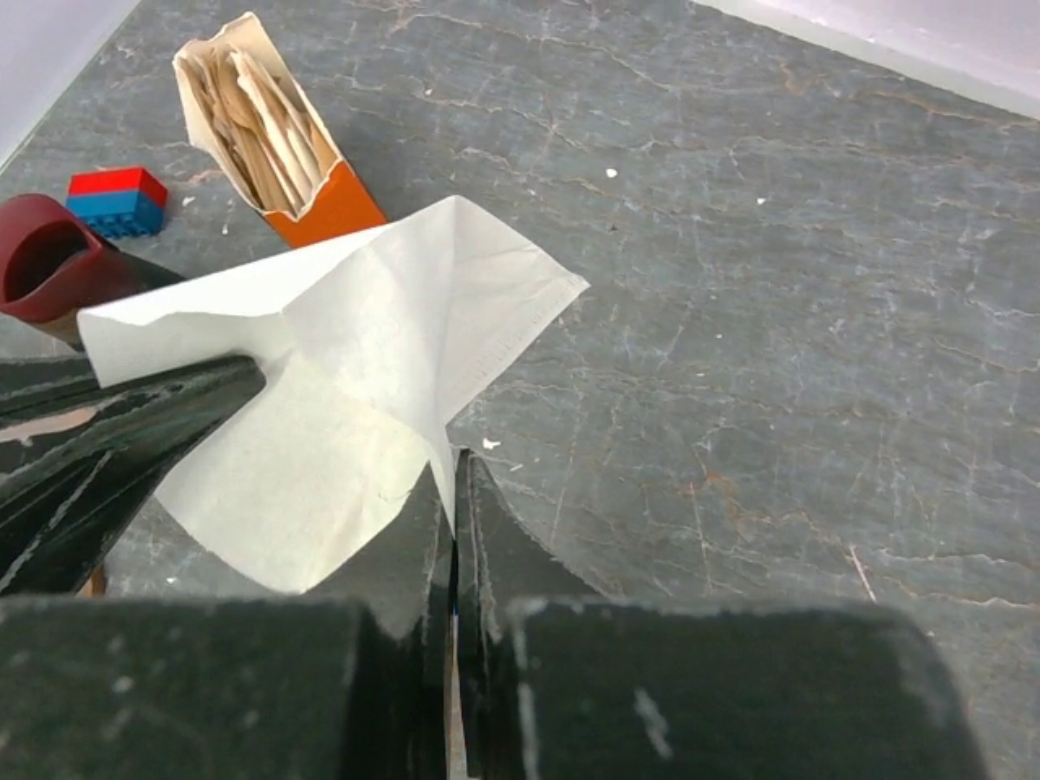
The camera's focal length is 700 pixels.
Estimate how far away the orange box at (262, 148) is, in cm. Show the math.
Physical size: about 6.6 cm
Edges: (224, 173), (317, 113)
Apparent size = sqrt((317 - 224)^2 + (173 - 113)^2) = 111 px
Distance = focal length * physical size / apparent size = 700 * 6.6 / 111 = 41.6 cm
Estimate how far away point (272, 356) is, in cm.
14.6
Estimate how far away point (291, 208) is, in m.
0.40
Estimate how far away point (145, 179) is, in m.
0.53
